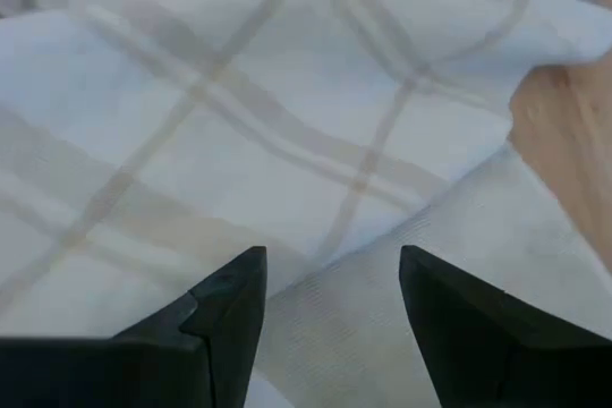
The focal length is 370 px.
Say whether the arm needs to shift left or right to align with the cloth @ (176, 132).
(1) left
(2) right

1

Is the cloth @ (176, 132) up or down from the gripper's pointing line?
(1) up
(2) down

1

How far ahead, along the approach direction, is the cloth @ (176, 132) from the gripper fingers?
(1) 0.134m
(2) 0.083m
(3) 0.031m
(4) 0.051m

4

